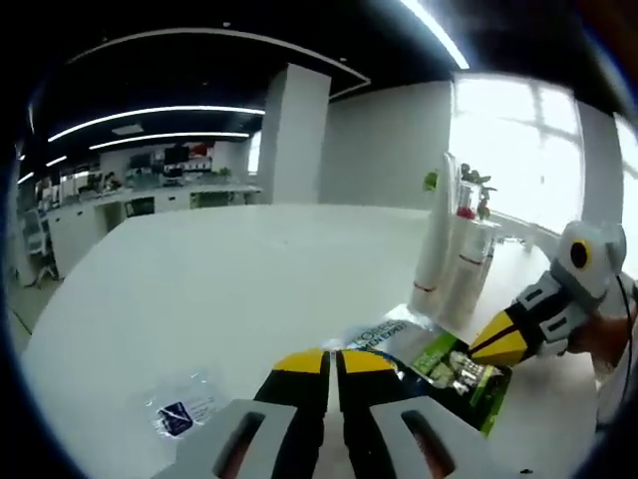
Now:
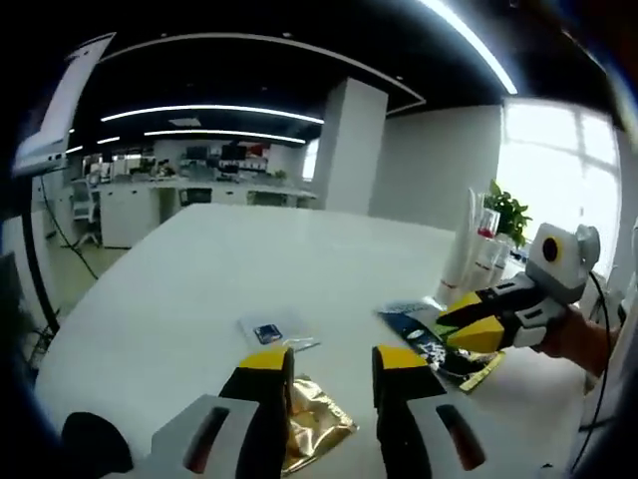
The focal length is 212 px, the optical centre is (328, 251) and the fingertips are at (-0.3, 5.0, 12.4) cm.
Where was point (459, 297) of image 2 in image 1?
[439, 302]
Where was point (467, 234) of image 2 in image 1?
[446, 217]
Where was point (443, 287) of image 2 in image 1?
[417, 292]
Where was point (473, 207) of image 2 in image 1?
[451, 180]
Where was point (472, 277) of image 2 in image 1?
[456, 276]
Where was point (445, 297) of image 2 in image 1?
[421, 305]
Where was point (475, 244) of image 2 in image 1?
[456, 231]
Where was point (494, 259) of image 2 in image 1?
[486, 250]
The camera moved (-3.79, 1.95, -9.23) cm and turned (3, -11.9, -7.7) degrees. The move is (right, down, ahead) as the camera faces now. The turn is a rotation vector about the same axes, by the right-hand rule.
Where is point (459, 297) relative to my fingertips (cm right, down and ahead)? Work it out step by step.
Match in image 1: (439, 302)
Lens distortion: large, but it mostly cancels out here
With the camera's turn undone = (439, 302) rotated by (-3, 11.9, 7.7) degrees = (495, 342)
Disparity in y = 342 − 297 = 45 px
Pixels from centre = 342 − 251 = 91 px
Depth = (focal length × move down − pixels from centre × move ahead) ÷ disparity = (212 × 1.95 − 91 × (-9.23)) ÷ 45 = (413.4 − (-839.93)) ÷ 45 = 1253.33 ÷ 45 = 27.9 cm
Right of the camera ≈ 20.3 cm
Down from the camera ≈ 7.2 cm
Offset = (right, down, depth) − fingertips = (20.3, 7.2, 27.9) − (-0.3, 5.0, 12.4) = (20.6, 2.2, 15.5) cm
Between the fingers? no
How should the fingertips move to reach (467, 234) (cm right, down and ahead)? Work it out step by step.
Match in image 1: (446, 217)
Lens distortion: too large to triangulate
Depth by eye ≈ 26.1 cm
Right of the camera ≈ 20.1 cm
Down from the camera ≈ -2.5 cm
Offset = (right, down, depth) − fingertips = (20.1, -2.5, 26.1) − (-0.3, 5.0, 12.4) = (20.4, -7.5, 13.7) cm
Between the fingers? no
